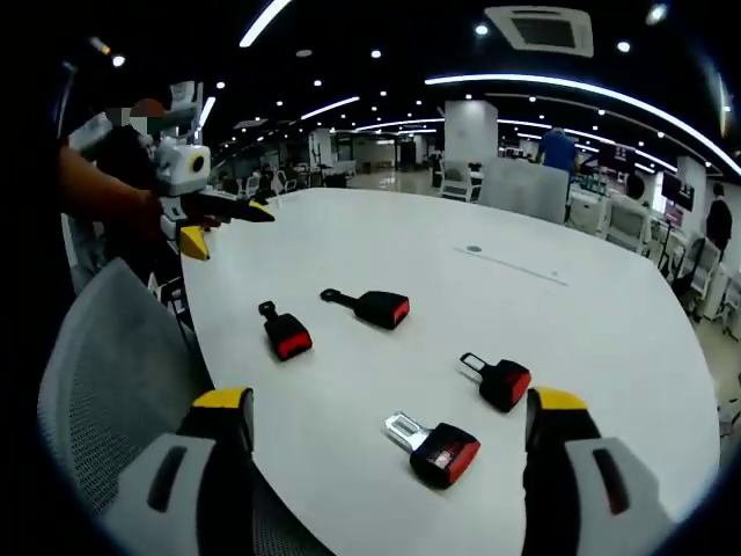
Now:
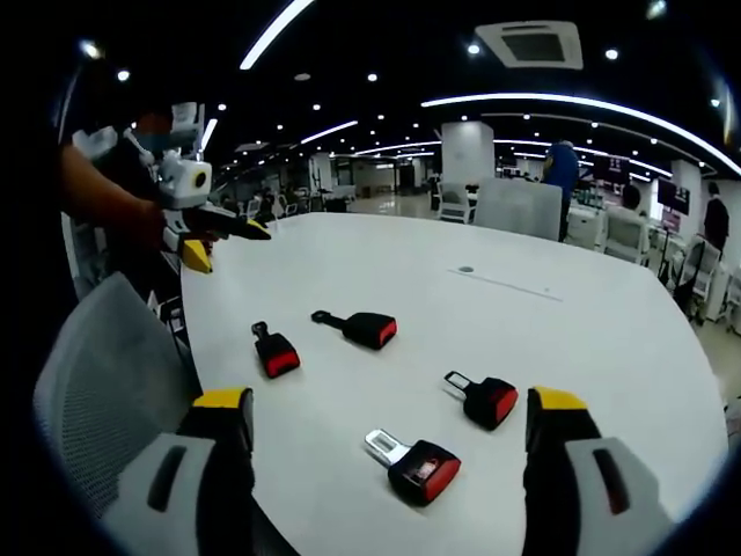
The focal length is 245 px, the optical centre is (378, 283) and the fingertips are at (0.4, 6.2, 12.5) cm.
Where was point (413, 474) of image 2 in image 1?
[436, 457]
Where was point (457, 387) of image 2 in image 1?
[473, 369]
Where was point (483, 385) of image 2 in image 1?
[498, 367]
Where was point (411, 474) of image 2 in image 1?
[434, 458]
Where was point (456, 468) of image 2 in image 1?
[476, 450]
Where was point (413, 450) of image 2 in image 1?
[435, 433]
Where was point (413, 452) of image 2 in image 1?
[435, 435]
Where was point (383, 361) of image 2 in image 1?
[397, 342]
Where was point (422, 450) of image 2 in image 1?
[443, 432]
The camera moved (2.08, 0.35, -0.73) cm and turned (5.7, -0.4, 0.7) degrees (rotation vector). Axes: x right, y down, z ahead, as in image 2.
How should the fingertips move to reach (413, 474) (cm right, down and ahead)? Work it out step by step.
Match in image 1: (436, 457)
Lens distortion: too large to triangulate
Depth: about 14.5 cm
Right of the camera: about 2.7 cm
Down from the camera: about 14.7 cm
Offset = (right, down, depth) - fingertips = (2.7, 14.7, 14.5) - (0.4, 6.2, 12.5) = (2.3, 8.5, 2.0) cm
Between the fingers? no
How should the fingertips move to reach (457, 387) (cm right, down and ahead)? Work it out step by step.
Match in image 1: (473, 369)
Lens distortion: small
With the camera's turn undone = (473, 369) rotated by (-5.7, 0.4, -0.7) degrees = (480, 397)
Shift in x = 480 - 457 = 23 px
Pixels from centre = 480 - 378 = 102 px
Depth = (focal length * move right - pixels from centre * move ahead) / shift = (245 * 2.08 - 102 * (-0.73)) / 23 = (509.6 - (-74.46)) / 23 = 584.06 / 23 = 25.4 cm
Right of the camera: about 9.1 cm
Down from the camera: about 11.9 cm
Offset = (right, down, depth) - fingertips = (9.1, 11.9, 25.4) - (0.4, 6.2, 12.5) = (8.7, 5.7, 12.9) cm
Between the fingers? no
